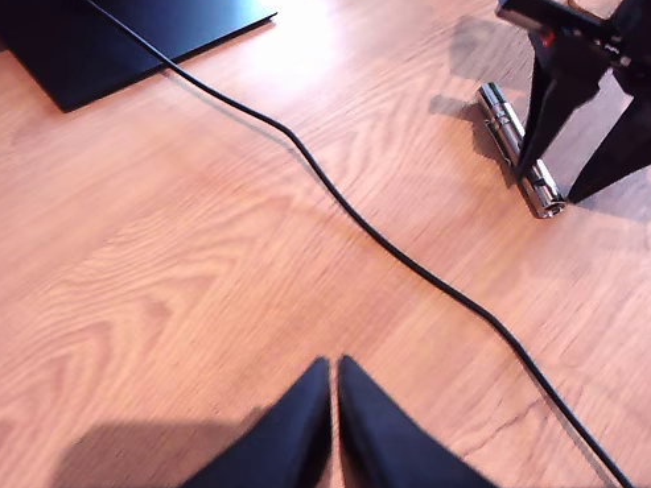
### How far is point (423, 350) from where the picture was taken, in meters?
0.319

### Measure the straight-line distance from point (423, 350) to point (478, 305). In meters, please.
0.043

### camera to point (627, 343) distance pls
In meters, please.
0.329

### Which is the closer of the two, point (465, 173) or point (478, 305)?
point (478, 305)

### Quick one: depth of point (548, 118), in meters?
0.337

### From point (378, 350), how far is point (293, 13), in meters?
0.297

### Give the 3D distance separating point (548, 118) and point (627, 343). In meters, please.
0.132

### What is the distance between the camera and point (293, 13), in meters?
0.481

